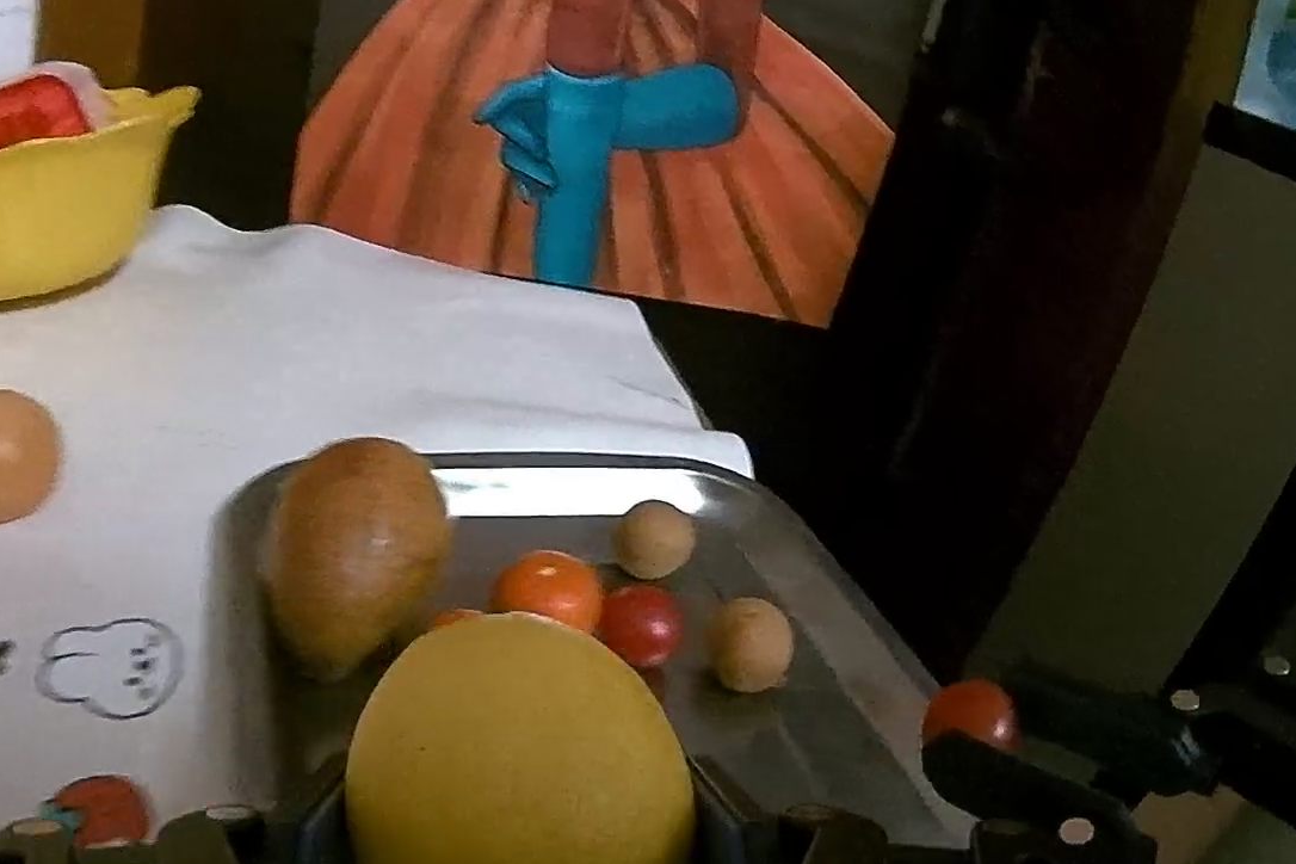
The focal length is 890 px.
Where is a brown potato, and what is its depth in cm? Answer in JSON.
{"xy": [355, 549], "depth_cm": 22.4}
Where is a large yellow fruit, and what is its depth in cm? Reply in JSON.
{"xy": [519, 795], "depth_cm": 11.5}
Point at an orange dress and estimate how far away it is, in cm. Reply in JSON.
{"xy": [679, 215], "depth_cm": 83.6}
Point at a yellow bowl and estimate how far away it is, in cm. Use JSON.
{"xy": [18, 203], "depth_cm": 34.5}
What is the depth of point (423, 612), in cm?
26.6
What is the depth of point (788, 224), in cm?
86.0
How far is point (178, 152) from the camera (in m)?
0.691
